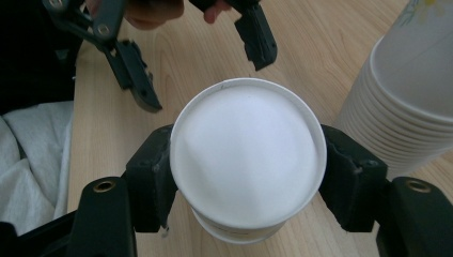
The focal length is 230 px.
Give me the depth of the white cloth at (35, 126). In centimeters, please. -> 28.6 centimeters
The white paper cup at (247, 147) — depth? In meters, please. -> 0.082 meters
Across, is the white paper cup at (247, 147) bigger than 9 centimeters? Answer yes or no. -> No
